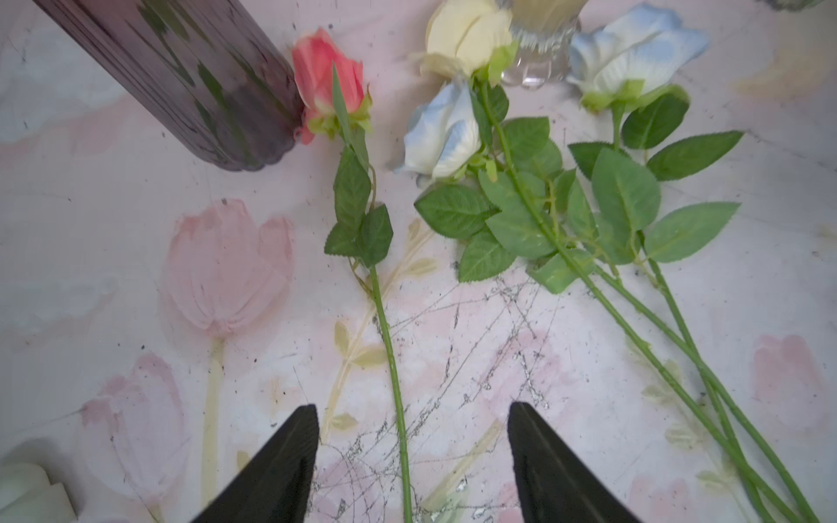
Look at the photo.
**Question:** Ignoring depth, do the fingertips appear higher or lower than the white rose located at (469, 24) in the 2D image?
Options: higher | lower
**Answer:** lower

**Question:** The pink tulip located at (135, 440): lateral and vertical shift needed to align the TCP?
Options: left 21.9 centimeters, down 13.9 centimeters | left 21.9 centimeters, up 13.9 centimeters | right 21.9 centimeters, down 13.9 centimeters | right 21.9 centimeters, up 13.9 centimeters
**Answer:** left 21.9 centimeters, down 13.9 centimeters

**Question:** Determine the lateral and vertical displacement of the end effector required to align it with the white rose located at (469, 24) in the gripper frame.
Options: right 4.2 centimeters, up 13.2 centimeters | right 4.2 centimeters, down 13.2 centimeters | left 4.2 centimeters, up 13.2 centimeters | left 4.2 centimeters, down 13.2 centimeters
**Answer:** right 4.2 centimeters, up 13.2 centimeters

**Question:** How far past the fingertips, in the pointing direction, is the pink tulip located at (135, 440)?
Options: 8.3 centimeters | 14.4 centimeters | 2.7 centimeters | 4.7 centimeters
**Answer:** 8.3 centimeters

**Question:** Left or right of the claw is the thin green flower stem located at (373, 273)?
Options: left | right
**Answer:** left

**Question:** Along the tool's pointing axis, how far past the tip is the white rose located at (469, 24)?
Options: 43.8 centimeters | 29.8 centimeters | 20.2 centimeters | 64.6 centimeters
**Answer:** 20.2 centimeters

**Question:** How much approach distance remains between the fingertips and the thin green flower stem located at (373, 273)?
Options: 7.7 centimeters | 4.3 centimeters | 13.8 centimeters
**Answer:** 13.8 centimeters

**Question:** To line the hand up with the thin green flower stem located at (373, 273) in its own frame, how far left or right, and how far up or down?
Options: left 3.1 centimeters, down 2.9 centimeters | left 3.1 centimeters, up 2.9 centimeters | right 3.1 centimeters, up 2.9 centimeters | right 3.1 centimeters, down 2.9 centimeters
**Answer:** left 3.1 centimeters, down 2.9 centimeters

